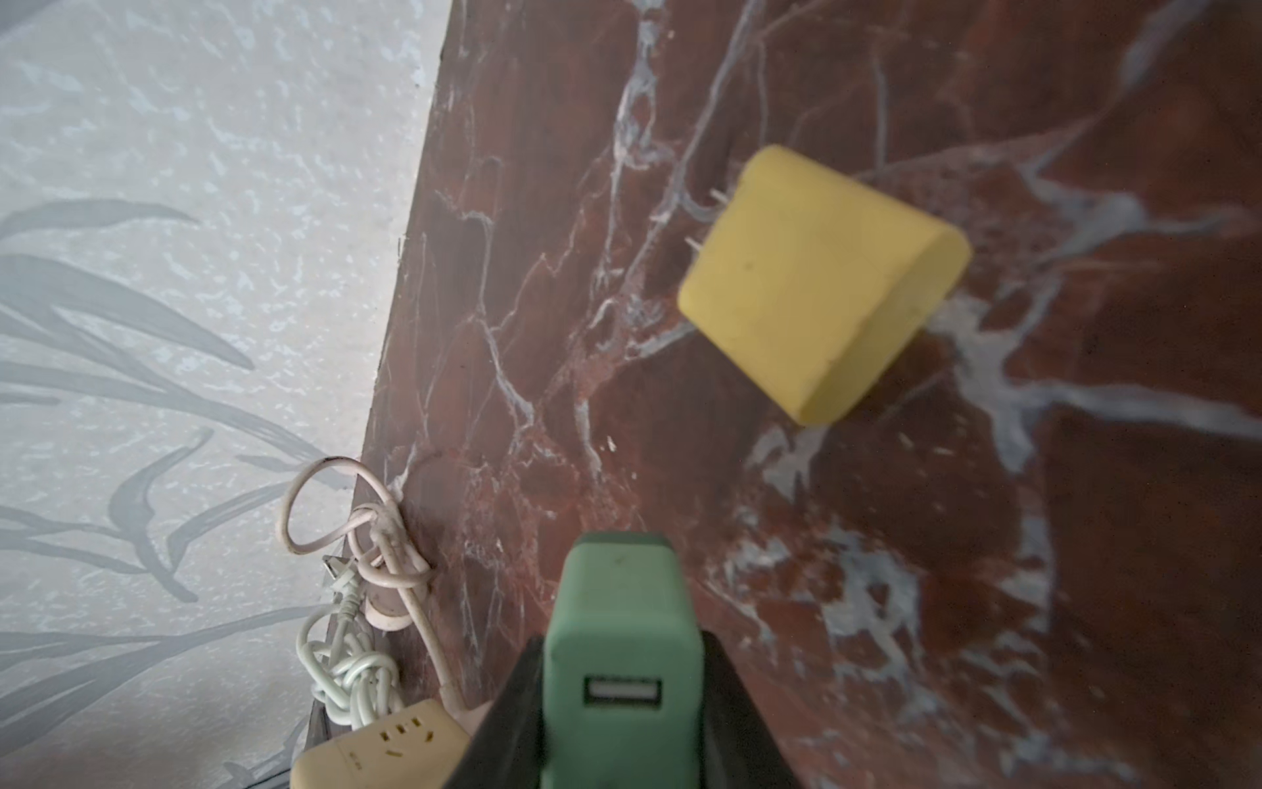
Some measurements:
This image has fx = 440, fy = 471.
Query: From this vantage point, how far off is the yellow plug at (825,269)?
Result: It's 8.5 centimeters away.
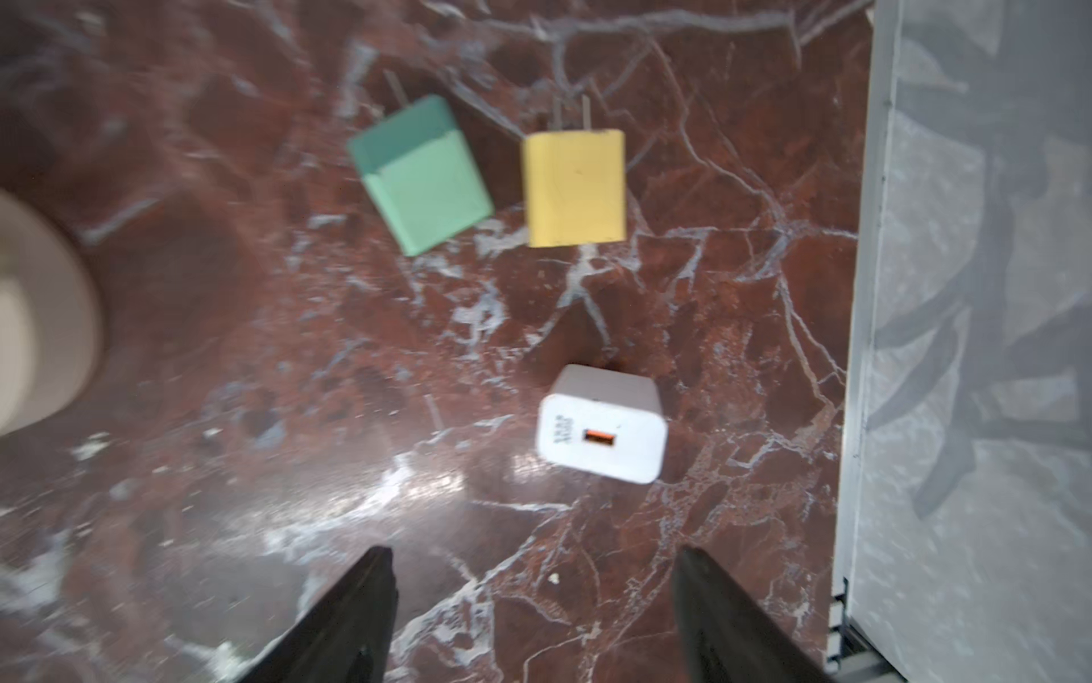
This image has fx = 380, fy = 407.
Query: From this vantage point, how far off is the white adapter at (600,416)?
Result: It's 15.6 centimeters away.
